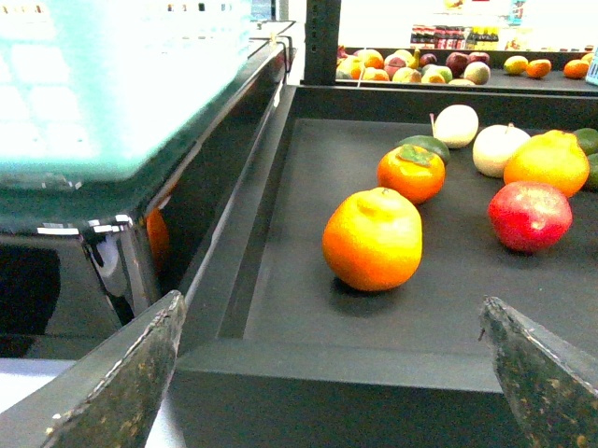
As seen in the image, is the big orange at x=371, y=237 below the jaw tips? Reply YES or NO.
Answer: NO
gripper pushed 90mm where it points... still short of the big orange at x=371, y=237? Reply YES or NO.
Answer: YES
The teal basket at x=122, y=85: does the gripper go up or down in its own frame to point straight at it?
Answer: Up
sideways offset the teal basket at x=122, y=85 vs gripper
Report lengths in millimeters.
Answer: Left: 83mm
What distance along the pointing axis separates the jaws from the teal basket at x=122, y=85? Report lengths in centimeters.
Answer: 8.9cm
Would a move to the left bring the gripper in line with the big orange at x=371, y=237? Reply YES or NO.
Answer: NO
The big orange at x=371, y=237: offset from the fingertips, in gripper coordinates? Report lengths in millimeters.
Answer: Right: 53mm, down: 94mm, forward: 190mm
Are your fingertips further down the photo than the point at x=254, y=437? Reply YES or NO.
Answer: NO
